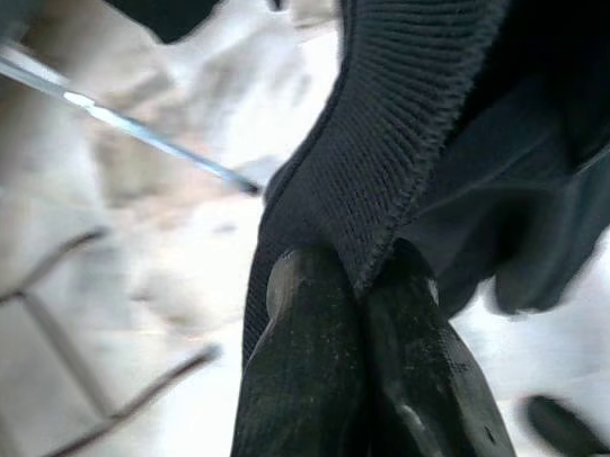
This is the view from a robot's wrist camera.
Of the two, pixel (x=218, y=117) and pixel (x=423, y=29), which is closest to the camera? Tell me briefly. It looks like pixel (x=423, y=29) is nearer.
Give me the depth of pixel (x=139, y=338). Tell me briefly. About 100.1 cm.
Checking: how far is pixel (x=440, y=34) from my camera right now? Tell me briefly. It's 6.5 cm away.
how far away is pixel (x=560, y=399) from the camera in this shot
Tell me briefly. Depth: 66.8 cm.
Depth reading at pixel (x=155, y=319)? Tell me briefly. About 99.4 cm.
